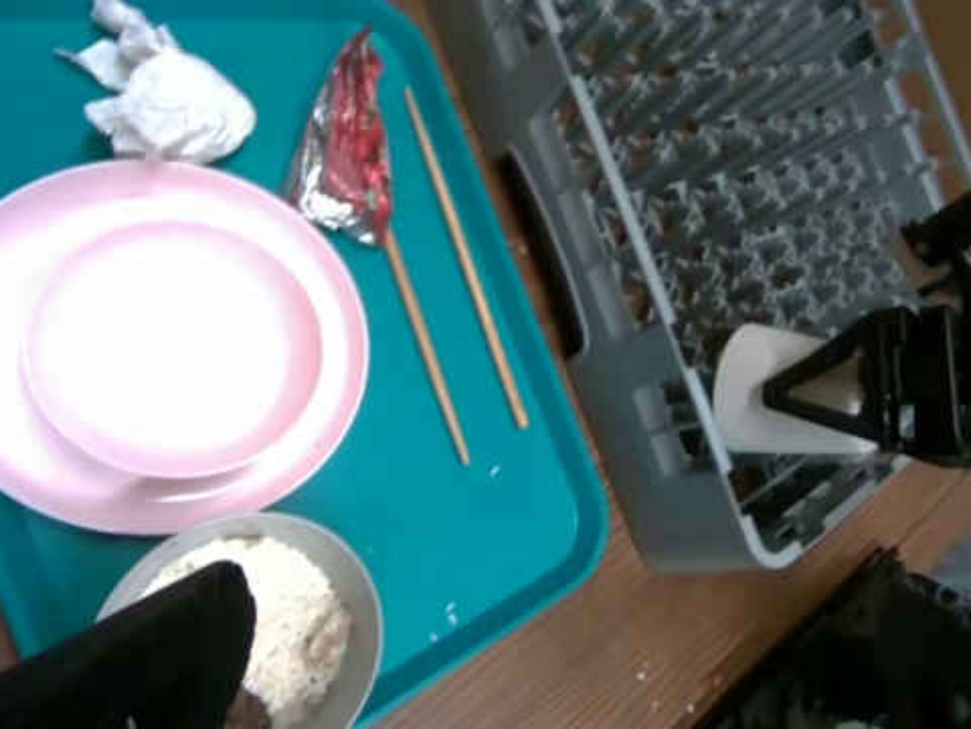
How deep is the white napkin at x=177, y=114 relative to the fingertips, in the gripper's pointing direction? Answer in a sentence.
Moving straight along its axis, the tool tip reaches the level of the white napkin at x=177, y=114 after 28.5 centimetres.
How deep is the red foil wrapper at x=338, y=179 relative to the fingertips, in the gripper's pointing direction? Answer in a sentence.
Moving straight along its axis, the tool tip reaches the level of the red foil wrapper at x=338, y=179 after 30.8 centimetres.
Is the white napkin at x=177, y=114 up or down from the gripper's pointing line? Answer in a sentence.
To aim directly at the white napkin at x=177, y=114, the end effector must shift, in its own frame, up.
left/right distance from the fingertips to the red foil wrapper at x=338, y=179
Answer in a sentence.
The lateral move that lines the hand up with the red foil wrapper at x=338, y=179 is 13.0 centimetres left.
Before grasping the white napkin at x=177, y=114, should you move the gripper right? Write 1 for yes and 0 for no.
0
